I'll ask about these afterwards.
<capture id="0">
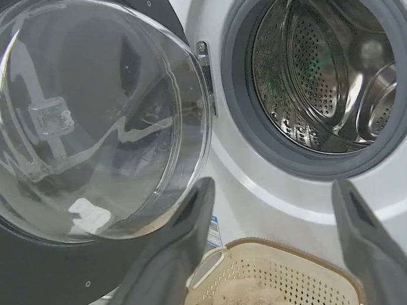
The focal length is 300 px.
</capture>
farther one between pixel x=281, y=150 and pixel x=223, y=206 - Pixel x=223, y=206
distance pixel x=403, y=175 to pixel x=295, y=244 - 26.5 cm
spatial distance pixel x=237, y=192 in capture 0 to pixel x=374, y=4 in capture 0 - 42.1 cm
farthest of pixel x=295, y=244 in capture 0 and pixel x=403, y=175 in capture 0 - Pixel x=295, y=244 in capture 0
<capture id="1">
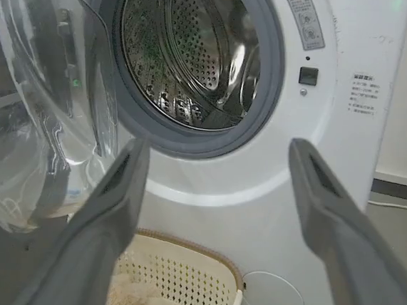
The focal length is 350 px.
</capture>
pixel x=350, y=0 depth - 35.5 cm
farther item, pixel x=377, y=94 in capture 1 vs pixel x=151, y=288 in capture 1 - Pixel x=151, y=288 in capture 1
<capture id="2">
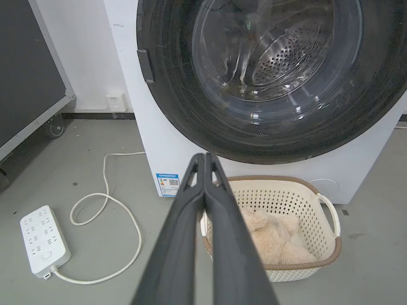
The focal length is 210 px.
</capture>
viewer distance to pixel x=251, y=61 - 43.0 cm
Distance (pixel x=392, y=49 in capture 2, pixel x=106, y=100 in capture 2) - 116.9 cm
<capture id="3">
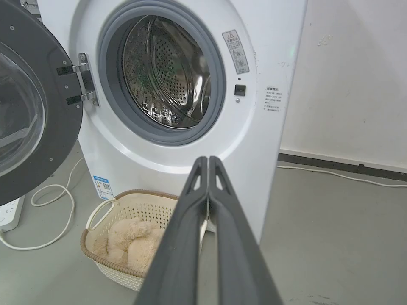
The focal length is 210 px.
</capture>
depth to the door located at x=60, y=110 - 50.2 cm
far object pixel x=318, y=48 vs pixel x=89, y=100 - Pixel x=318, y=48
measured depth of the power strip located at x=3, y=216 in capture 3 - 72.2 cm
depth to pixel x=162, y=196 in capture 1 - 62.3 cm
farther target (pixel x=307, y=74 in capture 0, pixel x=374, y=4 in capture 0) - Pixel x=307, y=74 in capture 0
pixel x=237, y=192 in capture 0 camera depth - 62.6 cm
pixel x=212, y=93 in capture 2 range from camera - 46.4 cm
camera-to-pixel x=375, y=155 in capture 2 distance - 49.3 cm
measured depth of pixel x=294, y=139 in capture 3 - 96.3 cm
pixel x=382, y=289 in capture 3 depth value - 52.7 cm
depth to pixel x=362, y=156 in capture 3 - 89.0 cm
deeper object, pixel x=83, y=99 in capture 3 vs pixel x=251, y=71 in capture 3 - Pixel x=83, y=99 in capture 3
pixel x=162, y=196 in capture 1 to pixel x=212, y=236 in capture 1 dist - 11.0 cm
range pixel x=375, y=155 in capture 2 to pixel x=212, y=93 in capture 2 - 43.1 cm
